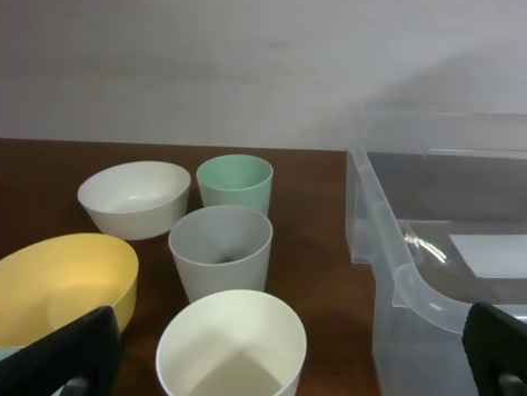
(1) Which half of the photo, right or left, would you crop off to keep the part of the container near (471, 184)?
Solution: left
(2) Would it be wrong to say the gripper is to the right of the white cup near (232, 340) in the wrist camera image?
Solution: no
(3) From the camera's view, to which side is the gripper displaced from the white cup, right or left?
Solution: right
